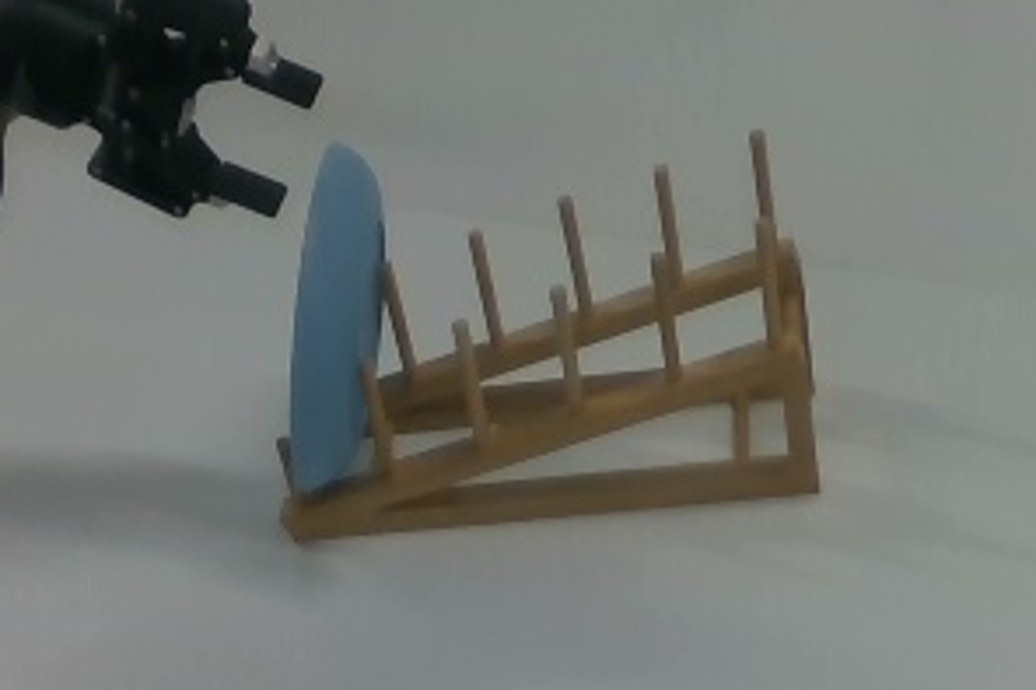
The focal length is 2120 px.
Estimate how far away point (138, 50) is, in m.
1.083
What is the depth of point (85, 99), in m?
1.116
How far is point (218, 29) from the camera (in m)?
1.060
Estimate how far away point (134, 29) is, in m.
1.081
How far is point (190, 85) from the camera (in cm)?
108.6
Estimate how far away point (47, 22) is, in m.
1.076
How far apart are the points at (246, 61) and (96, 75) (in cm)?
8.6
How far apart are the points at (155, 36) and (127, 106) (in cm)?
4.4
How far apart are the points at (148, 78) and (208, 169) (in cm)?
8.3
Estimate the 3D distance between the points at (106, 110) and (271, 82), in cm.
10.1
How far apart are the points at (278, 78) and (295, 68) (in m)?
0.011
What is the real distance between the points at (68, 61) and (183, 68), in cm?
5.8
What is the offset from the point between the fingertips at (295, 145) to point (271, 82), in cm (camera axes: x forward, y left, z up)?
-4.6, 0.5, 2.8
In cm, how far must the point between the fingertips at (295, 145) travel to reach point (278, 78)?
5.5
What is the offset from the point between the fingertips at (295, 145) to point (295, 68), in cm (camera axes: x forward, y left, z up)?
-4.1, -0.7, 3.5
